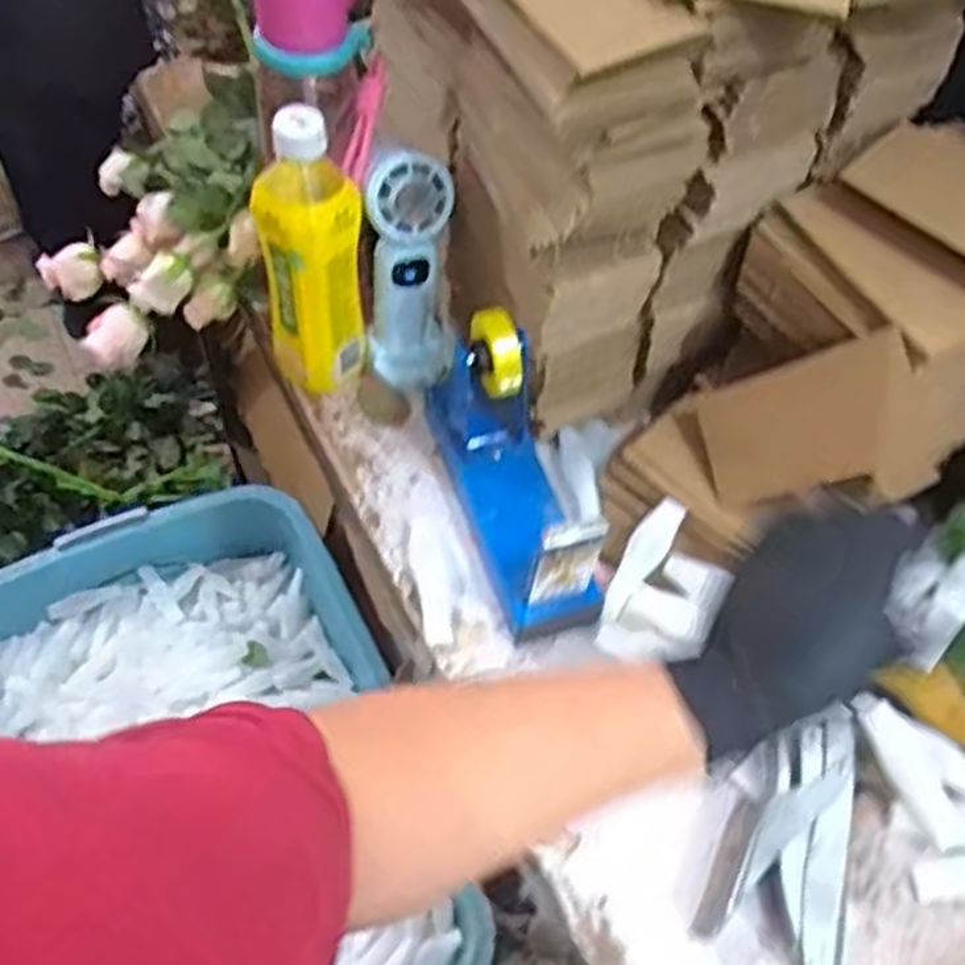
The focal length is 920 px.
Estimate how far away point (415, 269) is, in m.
0.666
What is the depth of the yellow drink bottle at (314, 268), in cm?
65.7
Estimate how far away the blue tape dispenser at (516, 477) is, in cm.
63.1
